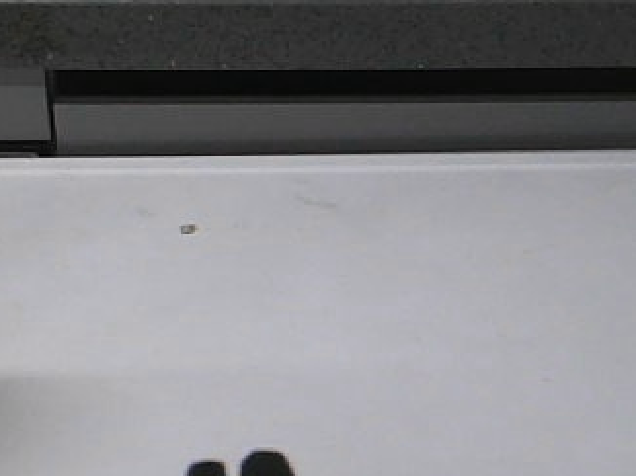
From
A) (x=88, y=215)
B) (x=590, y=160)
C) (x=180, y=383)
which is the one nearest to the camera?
(x=180, y=383)

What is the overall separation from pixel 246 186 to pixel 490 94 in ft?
0.544

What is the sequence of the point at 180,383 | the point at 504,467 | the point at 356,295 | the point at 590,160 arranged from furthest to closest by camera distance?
the point at 590,160 → the point at 356,295 → the point at 180,383 → the point at 504,467

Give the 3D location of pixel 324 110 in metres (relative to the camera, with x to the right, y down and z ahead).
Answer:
(0.004, -0.077, 0.586)

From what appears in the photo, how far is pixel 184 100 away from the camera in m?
0.578

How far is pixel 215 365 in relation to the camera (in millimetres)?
401

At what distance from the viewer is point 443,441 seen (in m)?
0.365

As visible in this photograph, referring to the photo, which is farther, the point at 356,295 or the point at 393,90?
the point at 393,90

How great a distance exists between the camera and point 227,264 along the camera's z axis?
473 millimetres

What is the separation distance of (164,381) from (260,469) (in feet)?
0.956

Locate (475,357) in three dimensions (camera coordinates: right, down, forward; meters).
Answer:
(0.066, 0.051, 0.413)

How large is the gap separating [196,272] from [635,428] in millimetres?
208

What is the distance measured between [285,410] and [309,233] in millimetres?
145

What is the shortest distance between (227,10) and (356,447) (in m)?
0.274

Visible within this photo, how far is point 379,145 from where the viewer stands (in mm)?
602

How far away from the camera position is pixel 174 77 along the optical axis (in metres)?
0.589

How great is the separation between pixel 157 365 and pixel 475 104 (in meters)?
0.287

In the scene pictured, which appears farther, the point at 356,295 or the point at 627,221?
the point at 627,221

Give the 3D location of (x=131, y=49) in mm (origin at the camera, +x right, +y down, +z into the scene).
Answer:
(-105, -106, 536)

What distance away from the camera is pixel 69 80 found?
0.569 metres

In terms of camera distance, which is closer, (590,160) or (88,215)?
(88,215)

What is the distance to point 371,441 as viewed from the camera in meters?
0.363

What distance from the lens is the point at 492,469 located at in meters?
0.354
